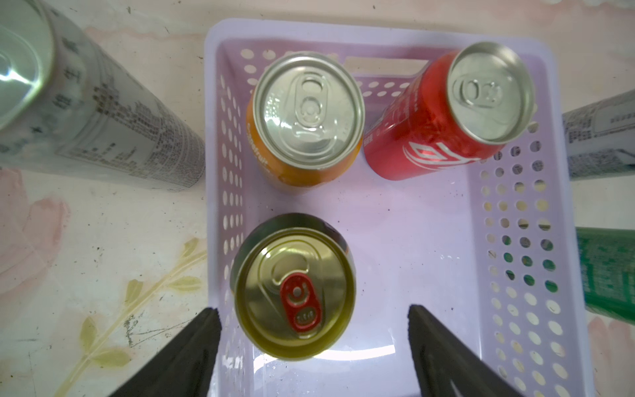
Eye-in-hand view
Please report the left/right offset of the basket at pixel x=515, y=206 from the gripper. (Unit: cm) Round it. 18 cm right
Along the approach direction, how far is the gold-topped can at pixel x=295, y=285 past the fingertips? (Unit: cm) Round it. ~1 cm
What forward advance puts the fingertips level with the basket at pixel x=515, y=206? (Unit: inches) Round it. ~4 in
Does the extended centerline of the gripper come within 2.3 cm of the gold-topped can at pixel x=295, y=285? Yes
